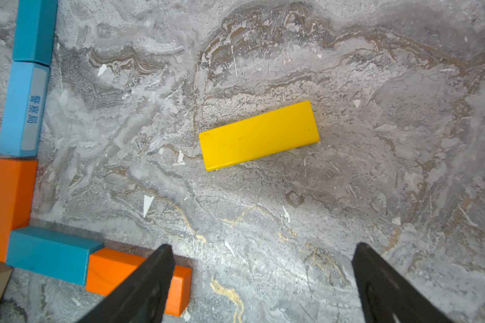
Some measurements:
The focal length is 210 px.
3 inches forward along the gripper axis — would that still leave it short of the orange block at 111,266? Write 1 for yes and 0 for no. 0
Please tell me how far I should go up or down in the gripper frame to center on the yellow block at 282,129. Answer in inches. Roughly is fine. up: 1 inch
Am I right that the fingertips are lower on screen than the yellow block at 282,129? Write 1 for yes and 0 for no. 1
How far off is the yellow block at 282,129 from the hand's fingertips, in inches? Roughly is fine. 3 inches
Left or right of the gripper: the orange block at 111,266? left
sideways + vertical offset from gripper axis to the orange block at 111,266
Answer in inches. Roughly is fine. left: 5 inches, down: 3 inches
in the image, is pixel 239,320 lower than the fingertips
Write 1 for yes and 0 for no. 1
